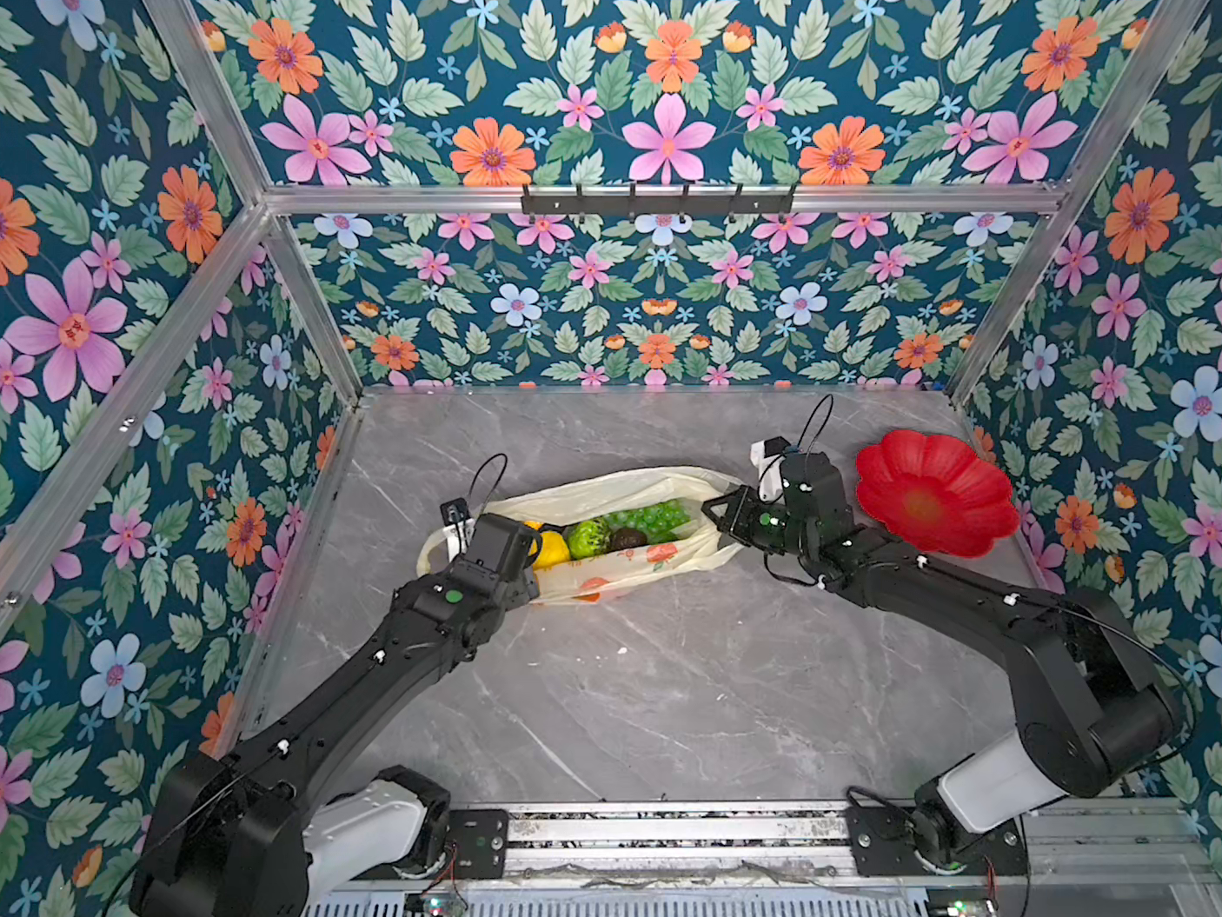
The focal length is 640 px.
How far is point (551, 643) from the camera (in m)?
0.921
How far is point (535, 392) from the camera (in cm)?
124.3
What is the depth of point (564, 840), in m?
0.767
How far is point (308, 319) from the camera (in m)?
1.100
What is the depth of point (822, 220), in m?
1.003
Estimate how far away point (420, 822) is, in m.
0.646
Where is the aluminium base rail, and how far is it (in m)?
(770, 873), 0.737 m
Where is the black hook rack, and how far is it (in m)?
(633, 203), 0.935 m
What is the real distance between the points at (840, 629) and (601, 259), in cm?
69.1
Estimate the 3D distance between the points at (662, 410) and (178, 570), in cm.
78.6
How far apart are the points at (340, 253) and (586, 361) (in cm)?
45.7
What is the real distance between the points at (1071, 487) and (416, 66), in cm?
110.9
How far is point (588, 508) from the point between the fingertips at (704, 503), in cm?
16.3
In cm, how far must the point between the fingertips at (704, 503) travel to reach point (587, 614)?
24.5
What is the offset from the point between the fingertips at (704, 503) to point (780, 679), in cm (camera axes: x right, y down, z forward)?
10.4, 24.3, -1.1
